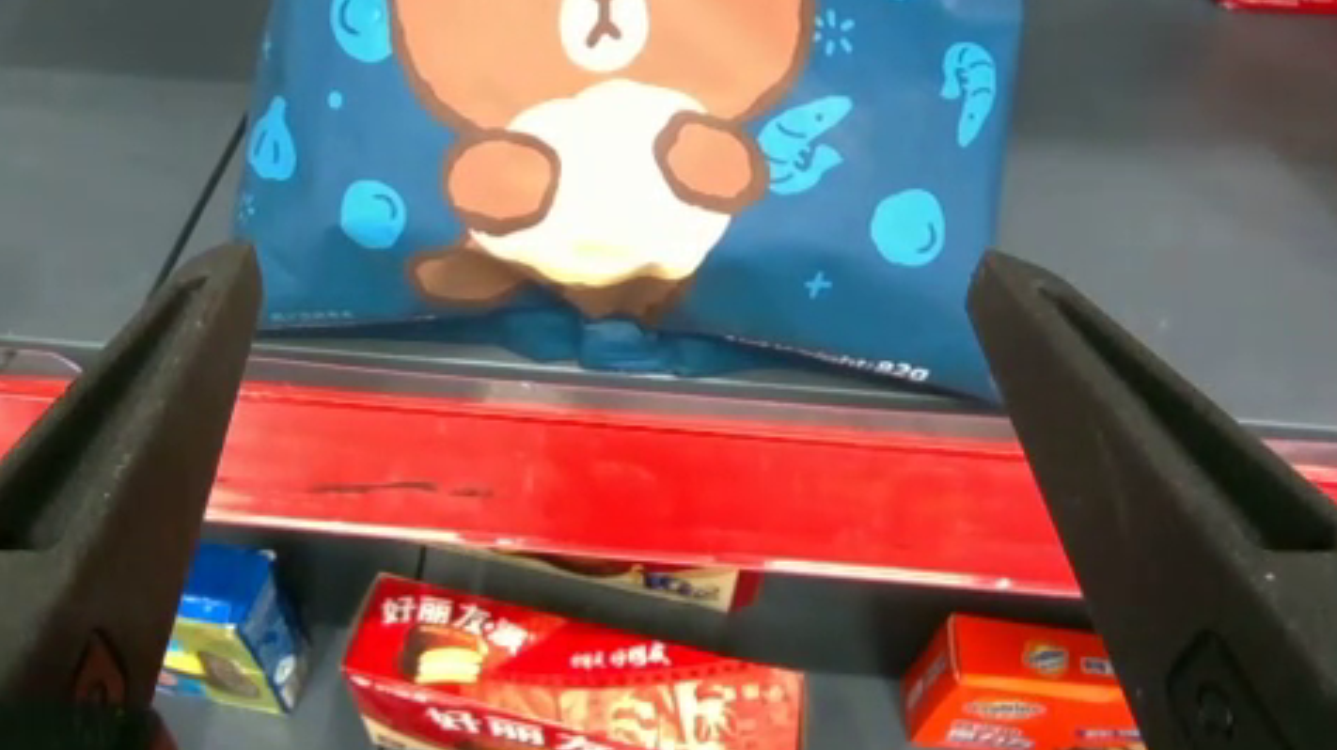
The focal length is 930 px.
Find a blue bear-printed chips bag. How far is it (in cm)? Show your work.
Location: (638, 49)
Opposite edges: (264, 43), (1004, 95)
Size in pixels = sqrt((1004 - 264)^2 + (95 - 43)^2) = 742 px
True size: about 16.4 cm
Distance from the camera = focal length * true size / size in pixels = 930 * 16.4 / 742 = 20.6 cm
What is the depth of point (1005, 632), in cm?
51.4
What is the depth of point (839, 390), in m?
0.23
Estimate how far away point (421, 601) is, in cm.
51.8
